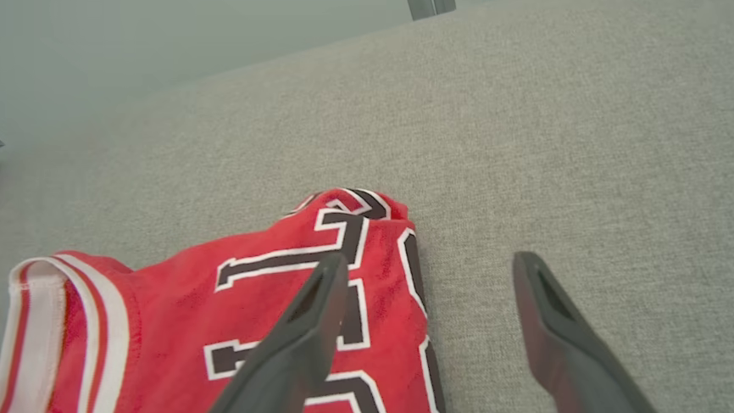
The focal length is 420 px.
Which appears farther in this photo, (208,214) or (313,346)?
(208,214)

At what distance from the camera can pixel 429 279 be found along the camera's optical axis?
0.191 m

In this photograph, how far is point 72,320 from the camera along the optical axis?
224 mm

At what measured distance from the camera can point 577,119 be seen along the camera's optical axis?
22.5cm

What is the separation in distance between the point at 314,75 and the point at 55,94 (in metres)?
0.772

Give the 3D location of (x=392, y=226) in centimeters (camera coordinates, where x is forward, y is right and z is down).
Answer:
(17.8, 1.1, 0.9)

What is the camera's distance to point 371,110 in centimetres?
29.6

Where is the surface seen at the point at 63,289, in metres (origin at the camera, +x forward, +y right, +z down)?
(0.230, -0.160, 0.044)

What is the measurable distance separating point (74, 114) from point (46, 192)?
0.640 metres

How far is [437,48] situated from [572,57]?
0.348 feet

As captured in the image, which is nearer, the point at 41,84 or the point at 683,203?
the point at 683,203

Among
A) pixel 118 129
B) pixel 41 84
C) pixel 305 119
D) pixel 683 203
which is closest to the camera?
pixel 683 203

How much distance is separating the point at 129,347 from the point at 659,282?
0.227 meters

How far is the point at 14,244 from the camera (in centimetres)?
34.5

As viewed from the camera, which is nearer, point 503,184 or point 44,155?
point 503,184

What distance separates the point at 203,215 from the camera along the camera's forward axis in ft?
0.912

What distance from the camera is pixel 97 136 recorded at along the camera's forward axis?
17.32 inches

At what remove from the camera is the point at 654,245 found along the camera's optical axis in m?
0.164

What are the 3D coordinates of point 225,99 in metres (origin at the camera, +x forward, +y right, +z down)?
(0.394, -0.126, -0.095)

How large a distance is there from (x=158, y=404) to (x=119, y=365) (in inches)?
1.63

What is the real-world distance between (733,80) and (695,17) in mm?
77

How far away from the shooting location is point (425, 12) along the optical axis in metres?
0.680

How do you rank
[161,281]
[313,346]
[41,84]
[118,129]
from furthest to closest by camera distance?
[41,84]
[118,129]
[161,281]
[313,346]
